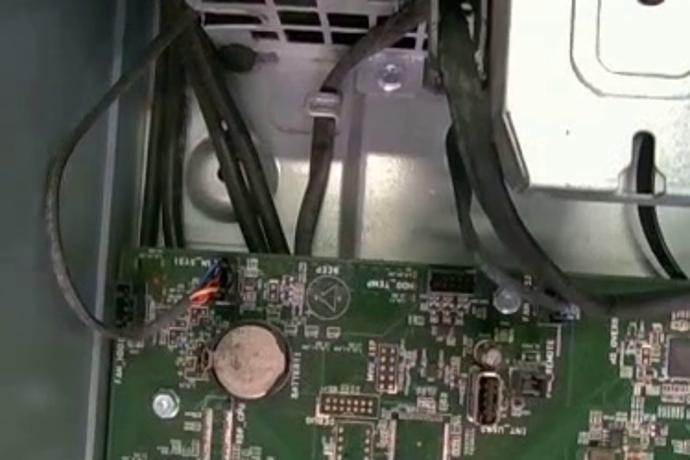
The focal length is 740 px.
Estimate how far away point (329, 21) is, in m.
0.196
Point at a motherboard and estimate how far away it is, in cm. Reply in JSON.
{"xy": [517, 455], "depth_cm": 20.6}
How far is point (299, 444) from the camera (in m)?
0.207
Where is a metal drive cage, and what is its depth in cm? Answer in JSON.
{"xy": [646, 10], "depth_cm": 12.5}
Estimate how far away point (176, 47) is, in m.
0.217
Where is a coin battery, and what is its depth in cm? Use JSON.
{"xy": [249, 363], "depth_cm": 20.1}
